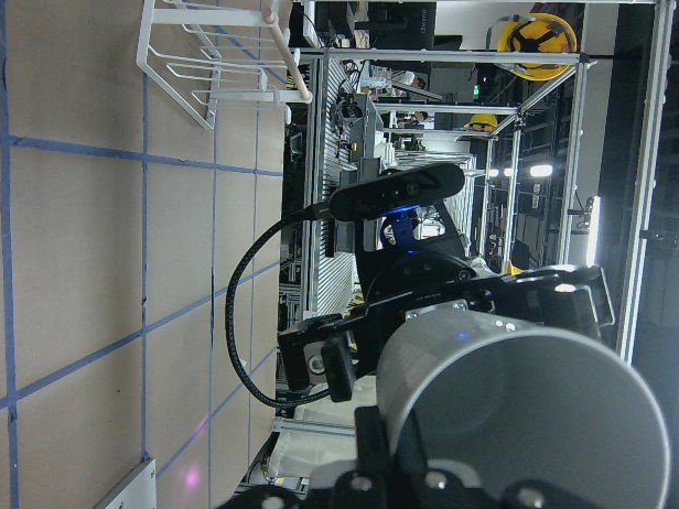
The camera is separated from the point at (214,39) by 86 centimeters.
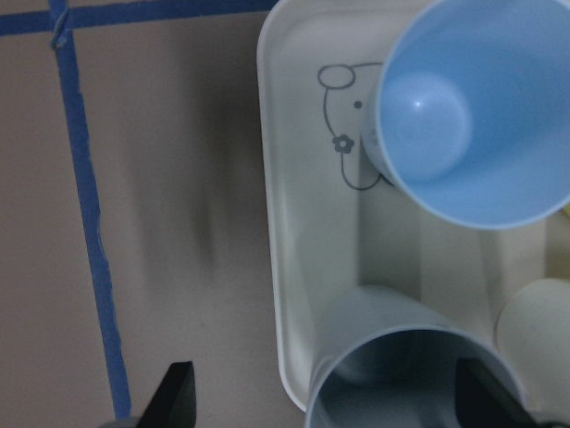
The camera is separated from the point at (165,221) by 22 centimeters.
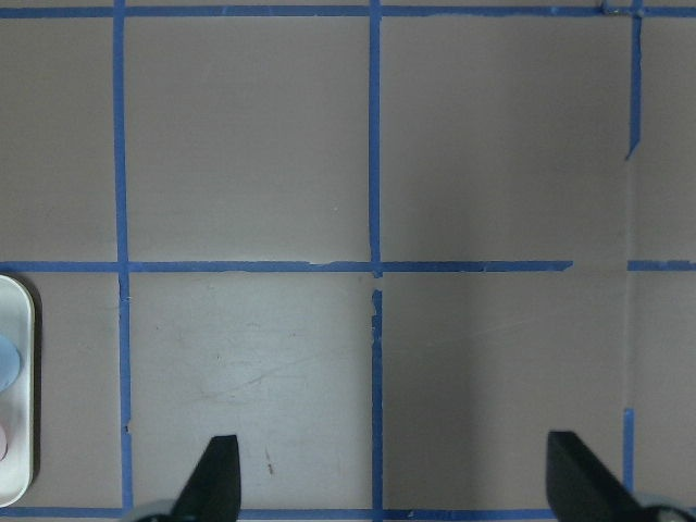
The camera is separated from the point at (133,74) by 47 centimeters.
